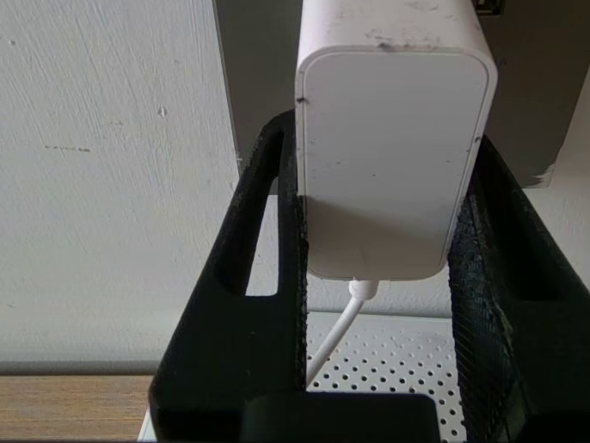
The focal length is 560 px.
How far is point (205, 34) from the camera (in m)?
0.147
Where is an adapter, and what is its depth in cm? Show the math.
Location: (385, 95)
Edge pixels: (296, 98), (490, 102)
Apparent span = √((490 − 296)² + (102 − 98)²) = 194 px
True span ≈ 3.1 cm
Distance = focal length × true span / apparent span = 560 × 3.1 / 194 = 8.9 cm
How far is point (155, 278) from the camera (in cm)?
21.7
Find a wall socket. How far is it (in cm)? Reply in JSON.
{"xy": [571, 51], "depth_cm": 13.8}
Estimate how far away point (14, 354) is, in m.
0.253
